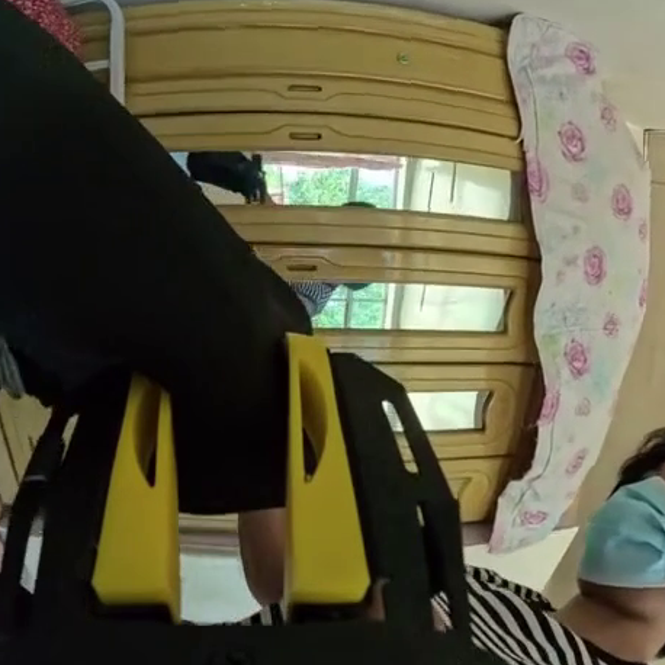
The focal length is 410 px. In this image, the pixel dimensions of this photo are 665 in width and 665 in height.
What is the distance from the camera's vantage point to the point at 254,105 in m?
1.093

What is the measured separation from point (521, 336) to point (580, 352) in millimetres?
238

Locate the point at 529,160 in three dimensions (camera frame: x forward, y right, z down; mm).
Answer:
(1264, 686, -569)

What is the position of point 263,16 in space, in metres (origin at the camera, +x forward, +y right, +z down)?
(1.029, -0.151, -0.967)

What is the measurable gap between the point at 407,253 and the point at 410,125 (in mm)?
406

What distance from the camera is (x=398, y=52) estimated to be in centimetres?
112.8

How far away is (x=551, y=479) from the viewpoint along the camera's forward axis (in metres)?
1.568

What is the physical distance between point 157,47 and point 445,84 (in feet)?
2.933

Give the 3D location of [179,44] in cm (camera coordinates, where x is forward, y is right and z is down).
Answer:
(99.8, -40.6, -88.3)

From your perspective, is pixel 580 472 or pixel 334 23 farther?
pixel 580 472

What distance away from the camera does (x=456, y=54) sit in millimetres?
1159

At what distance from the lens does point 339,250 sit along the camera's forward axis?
1311 mm

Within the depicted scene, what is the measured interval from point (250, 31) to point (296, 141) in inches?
15.02

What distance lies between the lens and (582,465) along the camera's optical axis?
63.05 inches

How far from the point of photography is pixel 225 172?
1.175 metres

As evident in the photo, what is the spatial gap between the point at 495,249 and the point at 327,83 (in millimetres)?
772

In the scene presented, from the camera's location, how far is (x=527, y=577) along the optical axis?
1.904 meters

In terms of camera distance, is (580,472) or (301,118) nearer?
(301,118)

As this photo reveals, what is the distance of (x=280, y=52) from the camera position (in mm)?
1066

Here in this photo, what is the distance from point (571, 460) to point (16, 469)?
246.0 cm
